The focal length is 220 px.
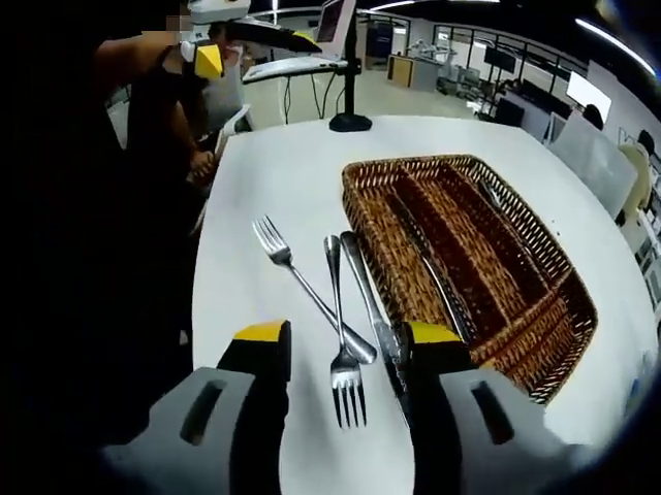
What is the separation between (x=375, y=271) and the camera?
216 mm

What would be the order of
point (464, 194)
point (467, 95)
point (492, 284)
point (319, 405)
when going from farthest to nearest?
point (467, 95), point (464, 194), point (492, 284), point (319, 405)

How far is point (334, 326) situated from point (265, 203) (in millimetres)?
201

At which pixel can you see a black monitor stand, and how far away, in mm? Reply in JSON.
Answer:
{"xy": [349, 123], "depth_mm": 457}

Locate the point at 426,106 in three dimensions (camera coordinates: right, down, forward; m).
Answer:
(1.479, -2.182, 3.201)

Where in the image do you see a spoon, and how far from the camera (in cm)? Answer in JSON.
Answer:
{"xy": [491, 193], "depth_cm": 28.9}

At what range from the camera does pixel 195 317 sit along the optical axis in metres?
0.19

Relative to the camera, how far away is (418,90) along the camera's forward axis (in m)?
4.01

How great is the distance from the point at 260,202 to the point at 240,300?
6.06 inches

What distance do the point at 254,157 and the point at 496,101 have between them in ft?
16.54

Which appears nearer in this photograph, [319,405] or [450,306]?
[319,405]

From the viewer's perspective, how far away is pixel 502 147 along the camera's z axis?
485 mm

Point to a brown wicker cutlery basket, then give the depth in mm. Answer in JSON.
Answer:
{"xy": [365, 232], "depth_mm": 229}

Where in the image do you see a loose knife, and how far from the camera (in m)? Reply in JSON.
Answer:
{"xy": [365, 293], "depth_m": 0.214}

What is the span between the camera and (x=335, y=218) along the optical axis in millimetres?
286

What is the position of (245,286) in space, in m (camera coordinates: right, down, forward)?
(-0.106, 0.061, 0.218)

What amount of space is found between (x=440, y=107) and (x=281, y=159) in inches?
159.33

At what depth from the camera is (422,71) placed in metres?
3.61

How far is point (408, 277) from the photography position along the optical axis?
0.729 feet

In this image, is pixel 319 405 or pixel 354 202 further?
pixel 354 202

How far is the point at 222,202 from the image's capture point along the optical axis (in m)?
0.31
